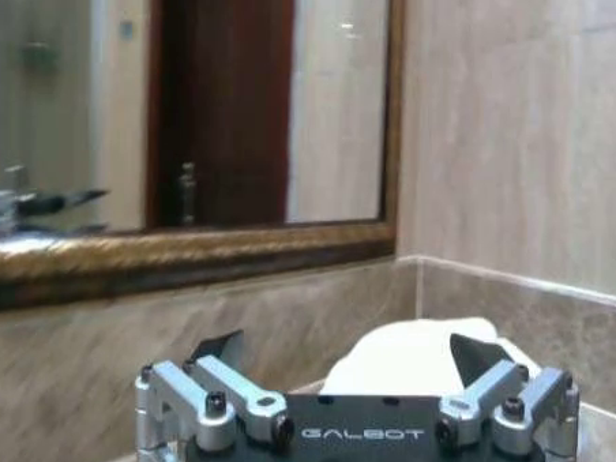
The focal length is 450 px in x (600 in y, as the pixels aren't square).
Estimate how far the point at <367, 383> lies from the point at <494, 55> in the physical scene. ~48 centimeters
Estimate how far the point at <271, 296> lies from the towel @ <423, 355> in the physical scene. ~19 centimeters
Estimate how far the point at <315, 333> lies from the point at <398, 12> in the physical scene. ~41 centimeters
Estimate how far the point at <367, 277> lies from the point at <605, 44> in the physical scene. ~43 centimeters
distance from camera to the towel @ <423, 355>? ~54 centimeters
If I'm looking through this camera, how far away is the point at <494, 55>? ~73 centimeters
